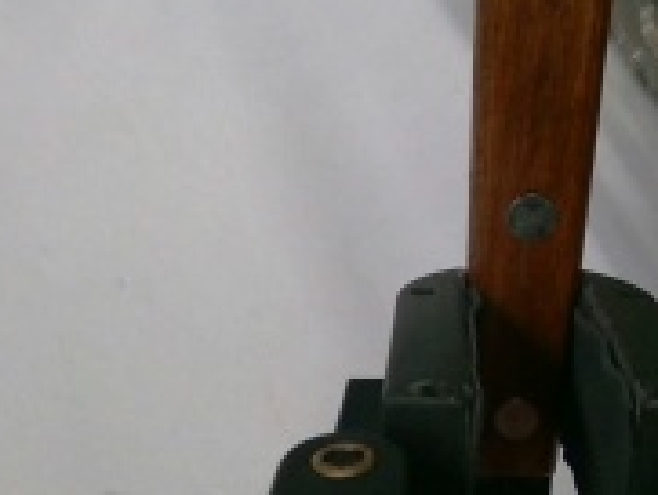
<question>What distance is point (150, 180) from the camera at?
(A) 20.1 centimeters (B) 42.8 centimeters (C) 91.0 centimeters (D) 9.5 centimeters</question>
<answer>A</answer>
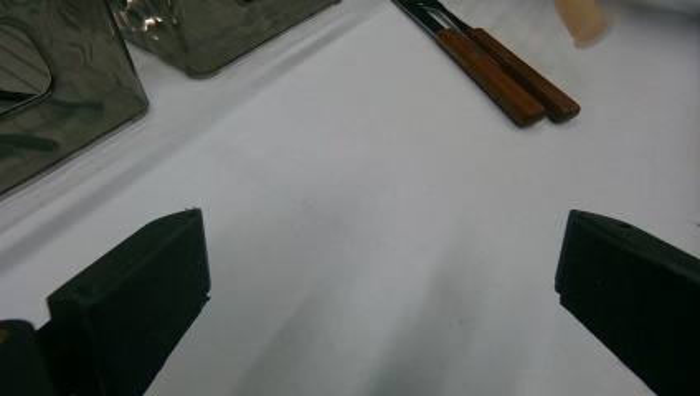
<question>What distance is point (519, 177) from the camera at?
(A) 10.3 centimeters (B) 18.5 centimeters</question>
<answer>B</answer>
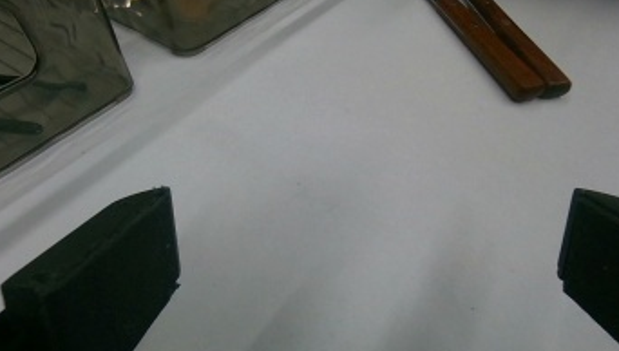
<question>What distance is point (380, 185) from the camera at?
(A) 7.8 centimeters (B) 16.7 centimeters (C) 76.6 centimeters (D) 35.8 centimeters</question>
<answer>B</answer>
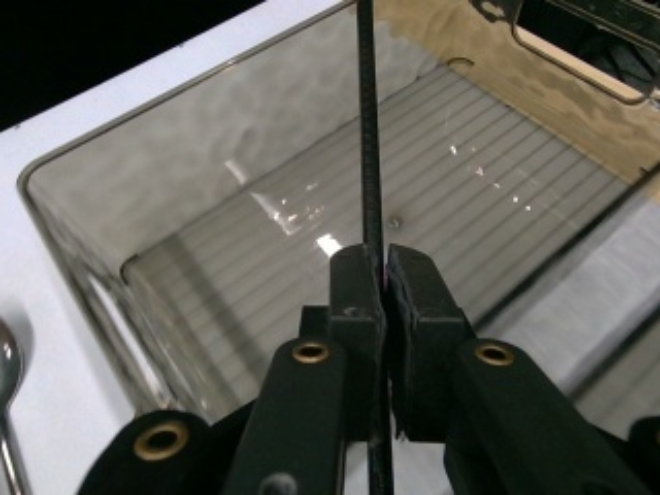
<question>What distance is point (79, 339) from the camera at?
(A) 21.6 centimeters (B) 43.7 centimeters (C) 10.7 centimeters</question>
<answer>A</answer>
